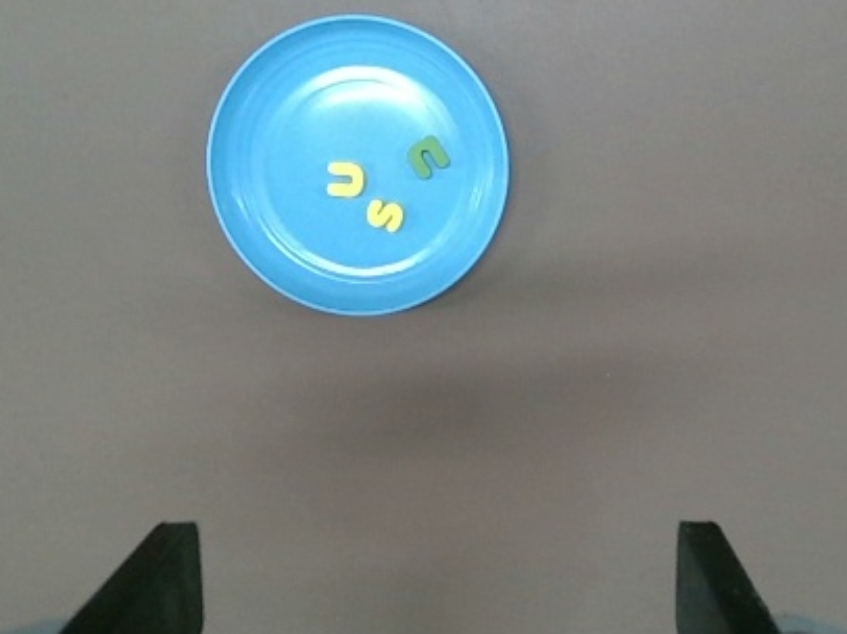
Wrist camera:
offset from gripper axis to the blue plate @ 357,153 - 3.2 inches left and 3.3 inches up
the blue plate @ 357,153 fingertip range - 16.1 inches
